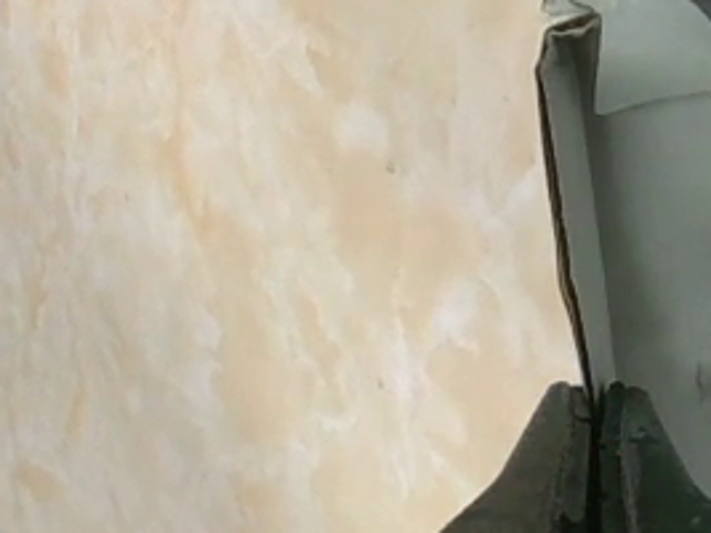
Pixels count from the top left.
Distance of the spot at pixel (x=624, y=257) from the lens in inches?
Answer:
8.0
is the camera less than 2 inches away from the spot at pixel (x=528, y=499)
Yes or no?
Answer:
No.
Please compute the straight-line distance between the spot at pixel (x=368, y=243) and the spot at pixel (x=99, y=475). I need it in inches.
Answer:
10.6
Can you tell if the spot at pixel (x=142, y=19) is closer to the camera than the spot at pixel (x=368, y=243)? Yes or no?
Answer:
No.
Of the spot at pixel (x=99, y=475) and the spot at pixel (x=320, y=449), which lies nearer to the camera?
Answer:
spot at pixel (x=320, y=449)
